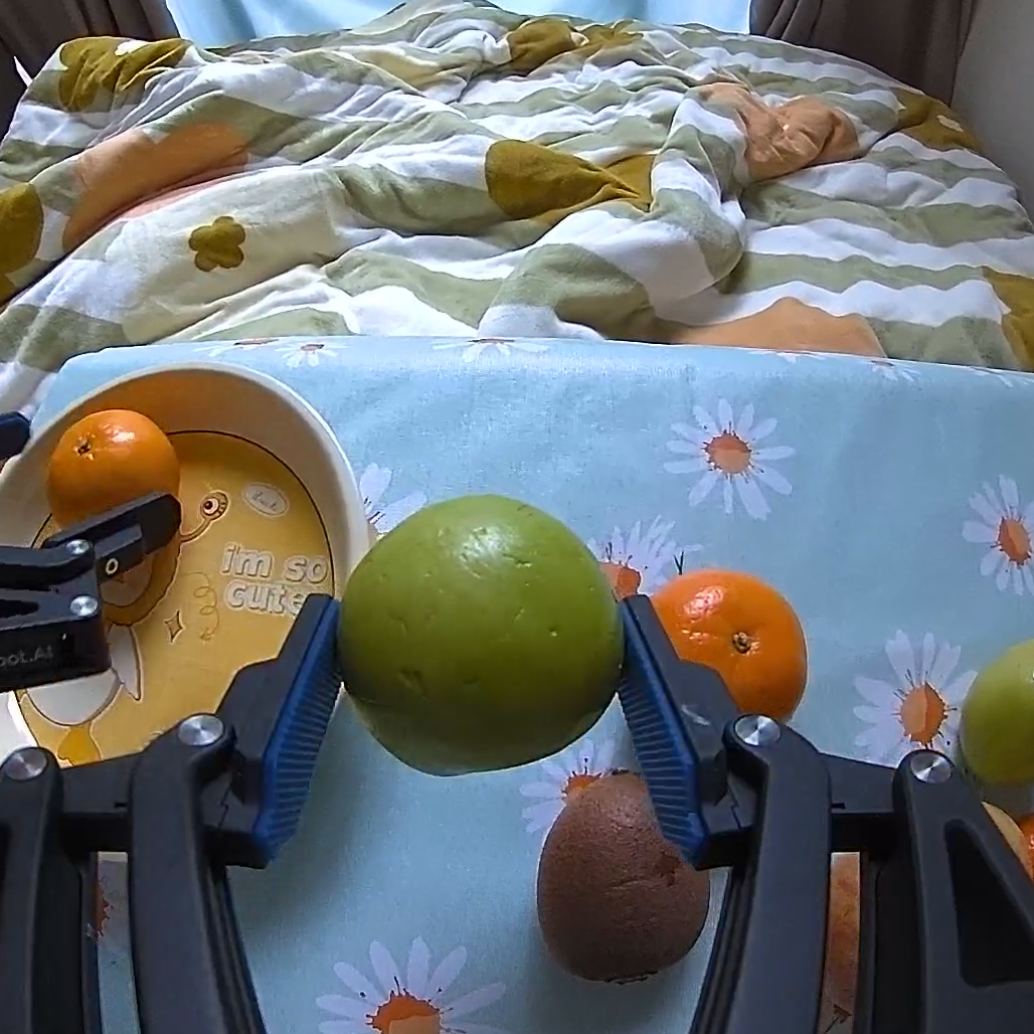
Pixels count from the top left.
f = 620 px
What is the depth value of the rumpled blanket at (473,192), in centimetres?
59.5 centimetres.
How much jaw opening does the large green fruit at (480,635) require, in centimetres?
4.8 centimetres.
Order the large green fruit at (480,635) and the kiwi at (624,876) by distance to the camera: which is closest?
The large green fruit.
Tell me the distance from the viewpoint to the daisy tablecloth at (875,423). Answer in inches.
9.2 inches.
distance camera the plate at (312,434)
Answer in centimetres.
21.7 centimetres.
